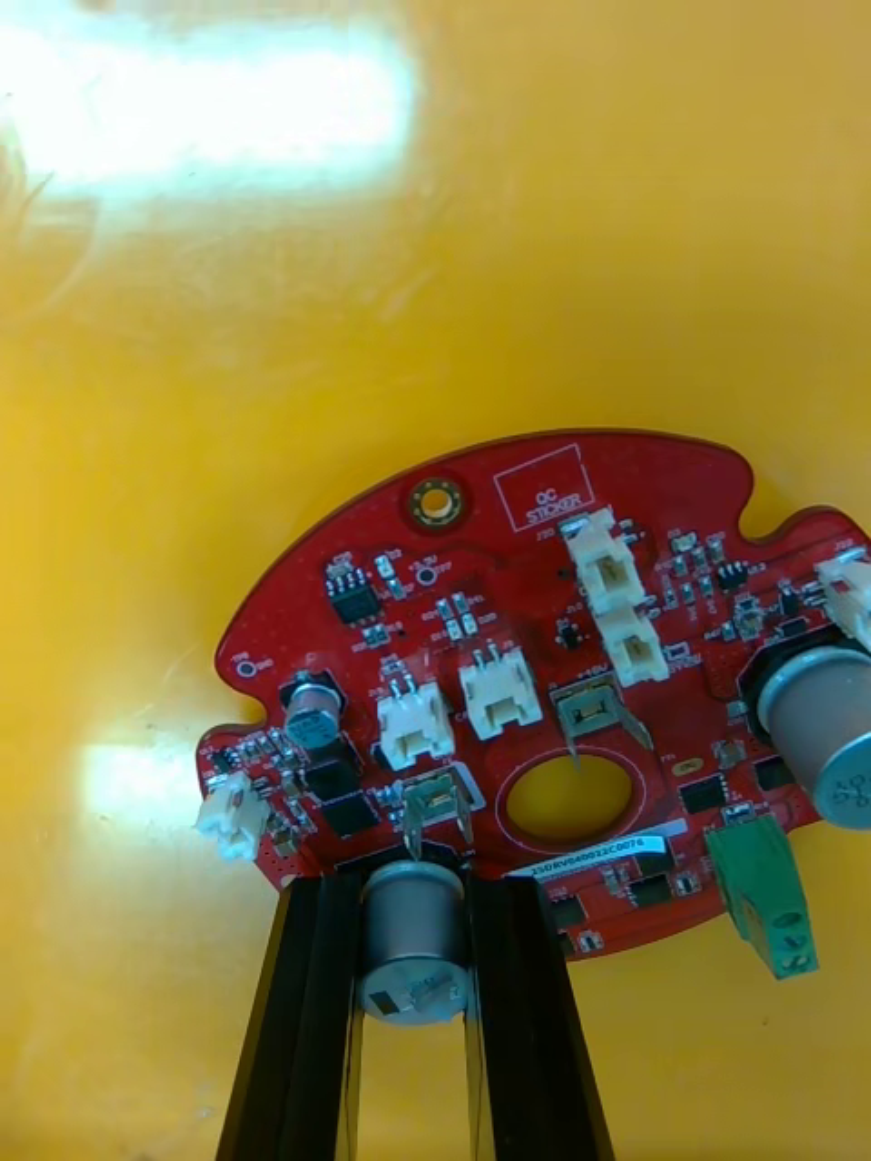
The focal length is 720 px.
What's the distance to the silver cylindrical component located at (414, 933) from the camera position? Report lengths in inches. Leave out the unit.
3.6
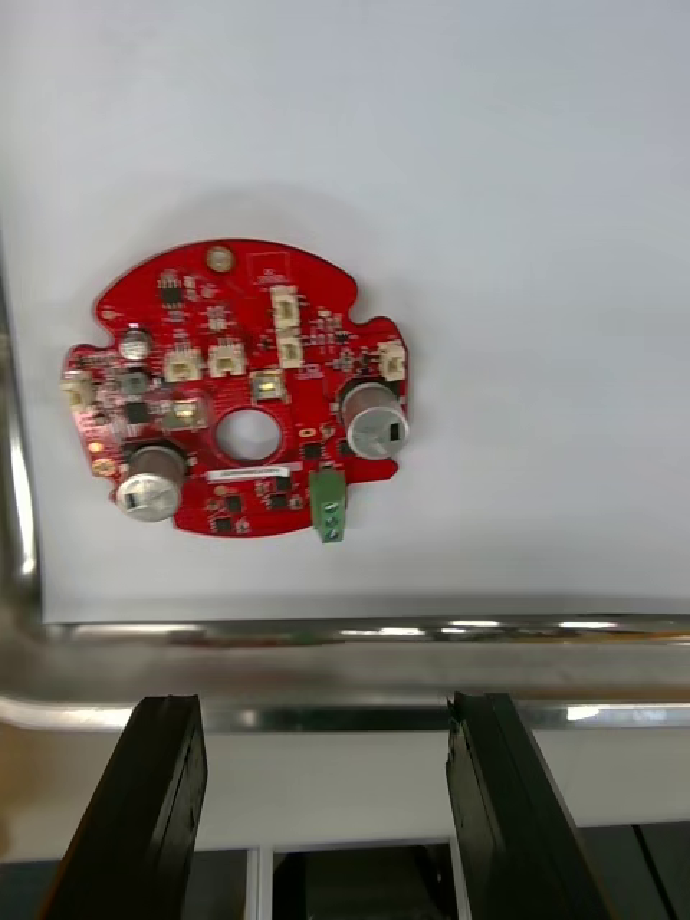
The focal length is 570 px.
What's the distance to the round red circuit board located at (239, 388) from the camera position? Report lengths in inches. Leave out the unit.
6.0
